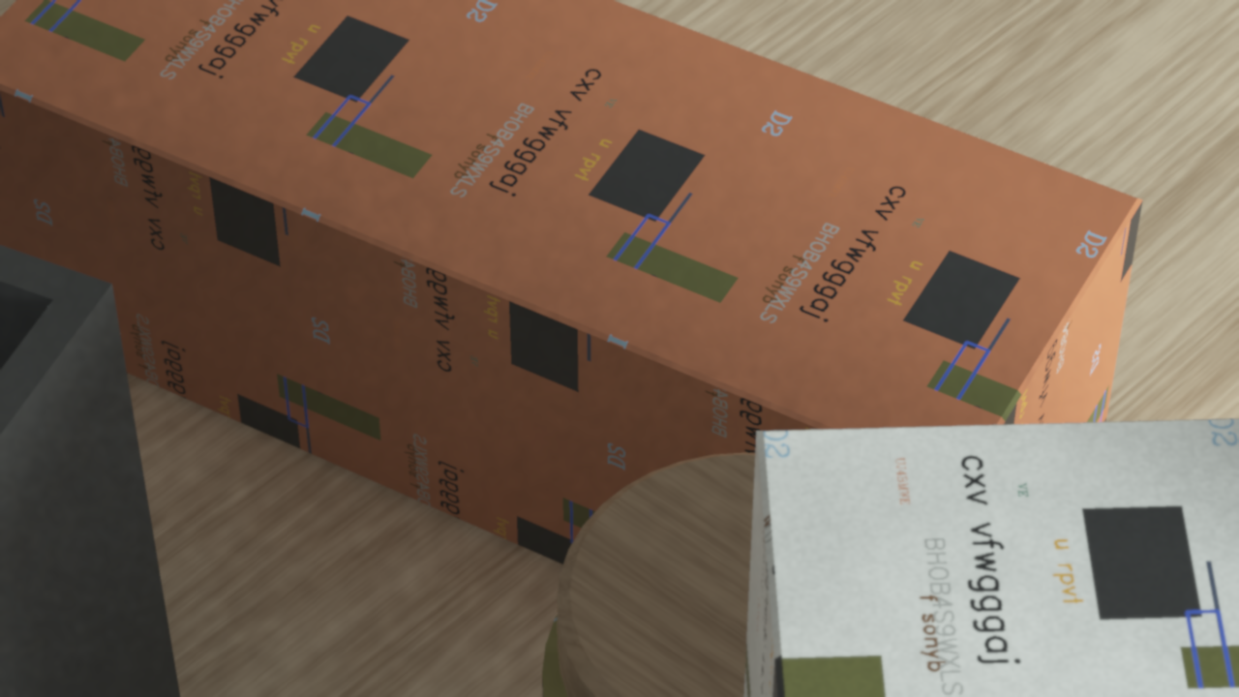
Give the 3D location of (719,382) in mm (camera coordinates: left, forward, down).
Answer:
(-18, 598, 6)

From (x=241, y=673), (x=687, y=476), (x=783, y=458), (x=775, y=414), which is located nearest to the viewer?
(x=783, y=458)

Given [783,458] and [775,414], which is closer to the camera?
[783,458]

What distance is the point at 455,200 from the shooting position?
0.627 meters

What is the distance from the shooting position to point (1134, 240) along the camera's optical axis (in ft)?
2.083

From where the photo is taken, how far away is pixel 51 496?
48.5cm

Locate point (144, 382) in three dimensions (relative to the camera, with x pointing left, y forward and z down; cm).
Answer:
(9.6, 69.3, 0.7)

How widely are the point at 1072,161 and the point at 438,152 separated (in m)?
0.164

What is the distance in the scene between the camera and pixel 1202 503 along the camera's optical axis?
40.4 centimetres

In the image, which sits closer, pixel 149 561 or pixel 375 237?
pixel 149 561

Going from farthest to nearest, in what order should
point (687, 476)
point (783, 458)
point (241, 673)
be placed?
point (241, 673) > point (687, 476) > point (783, 458)

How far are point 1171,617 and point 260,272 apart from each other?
0.287 meters

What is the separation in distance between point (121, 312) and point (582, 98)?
0.106 metres

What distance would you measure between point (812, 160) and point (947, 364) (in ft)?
0.179

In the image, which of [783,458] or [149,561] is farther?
[149,561]

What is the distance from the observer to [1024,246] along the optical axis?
2.031 feet

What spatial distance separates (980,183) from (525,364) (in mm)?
90

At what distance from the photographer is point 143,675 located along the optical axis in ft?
1.766

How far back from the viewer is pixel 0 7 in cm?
76.6

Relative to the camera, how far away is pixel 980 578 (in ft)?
1.302

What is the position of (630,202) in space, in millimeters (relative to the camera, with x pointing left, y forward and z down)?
(-2, 626, -27)

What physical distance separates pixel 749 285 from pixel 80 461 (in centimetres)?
16.1

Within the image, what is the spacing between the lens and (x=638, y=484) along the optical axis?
1.682 feet
